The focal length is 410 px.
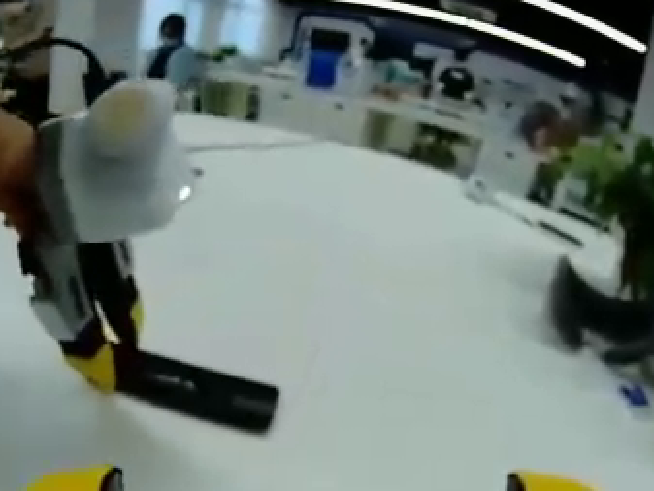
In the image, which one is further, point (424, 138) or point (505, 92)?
point (505, 92)

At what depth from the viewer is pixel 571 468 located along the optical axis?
0.848ft

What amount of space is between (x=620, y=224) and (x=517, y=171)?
2155 mm

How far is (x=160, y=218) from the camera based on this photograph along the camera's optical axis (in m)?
0.187

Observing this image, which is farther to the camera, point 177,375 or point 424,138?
point 424,138

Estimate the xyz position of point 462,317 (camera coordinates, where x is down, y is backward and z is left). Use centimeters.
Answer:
(8.0, -44.2, -15.4)

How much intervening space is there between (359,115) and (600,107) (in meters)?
2.650

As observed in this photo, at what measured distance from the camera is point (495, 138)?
243.7cm

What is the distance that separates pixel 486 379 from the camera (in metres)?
0.350

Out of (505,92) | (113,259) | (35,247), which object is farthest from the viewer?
(505,92)

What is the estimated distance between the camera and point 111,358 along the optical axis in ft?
0.789

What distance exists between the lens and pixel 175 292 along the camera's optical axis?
38.4 cm

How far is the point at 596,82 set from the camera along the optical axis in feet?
10.722

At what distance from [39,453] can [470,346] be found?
1.277 ft

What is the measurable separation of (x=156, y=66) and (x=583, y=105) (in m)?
3.749

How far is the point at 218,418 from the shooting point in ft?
0.849

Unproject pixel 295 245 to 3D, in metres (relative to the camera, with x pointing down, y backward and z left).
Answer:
(0.000, -0.523, 0.039)

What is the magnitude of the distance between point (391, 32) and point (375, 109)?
5.892 feet

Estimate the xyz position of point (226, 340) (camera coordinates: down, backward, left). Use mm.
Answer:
(81, -337, 86)

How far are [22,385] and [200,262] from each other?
241 mm

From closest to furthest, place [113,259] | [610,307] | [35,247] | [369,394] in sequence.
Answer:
[35,247] → [113,259] → [369,394] → [610,307]

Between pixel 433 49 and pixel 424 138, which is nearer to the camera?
pixel 424 138

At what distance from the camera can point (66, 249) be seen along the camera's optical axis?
19.5 centimetres
